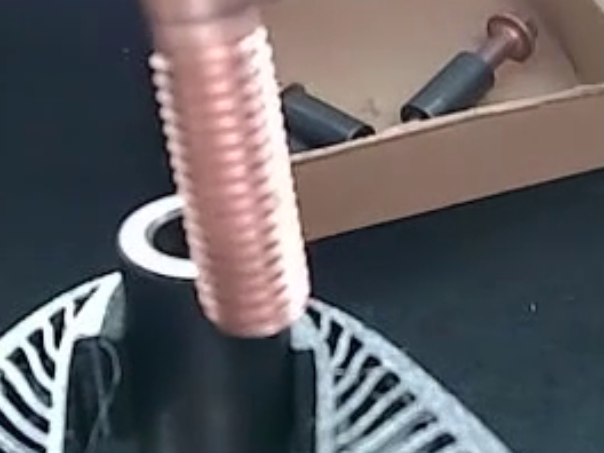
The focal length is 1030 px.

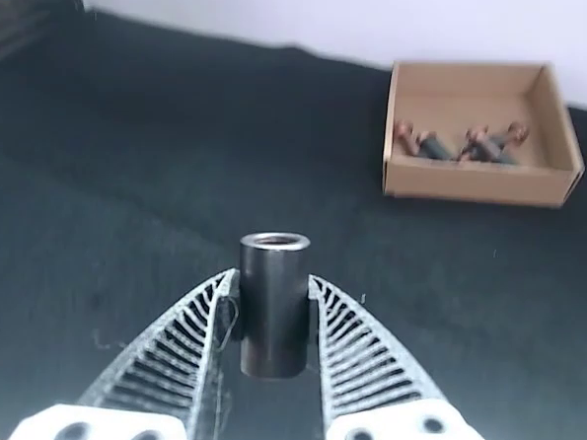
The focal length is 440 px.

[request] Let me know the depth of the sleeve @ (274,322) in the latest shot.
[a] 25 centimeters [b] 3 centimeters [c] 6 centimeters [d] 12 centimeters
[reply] d
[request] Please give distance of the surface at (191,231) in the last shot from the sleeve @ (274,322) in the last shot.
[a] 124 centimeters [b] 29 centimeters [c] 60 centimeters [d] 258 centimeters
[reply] b
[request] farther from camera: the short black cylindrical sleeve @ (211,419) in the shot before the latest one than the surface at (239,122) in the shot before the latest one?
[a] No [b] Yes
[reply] b
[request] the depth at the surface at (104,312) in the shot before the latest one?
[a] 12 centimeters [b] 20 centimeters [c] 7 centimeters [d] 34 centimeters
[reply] a
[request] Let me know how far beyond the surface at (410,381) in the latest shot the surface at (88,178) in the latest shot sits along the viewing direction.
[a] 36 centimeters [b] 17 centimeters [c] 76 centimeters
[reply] a
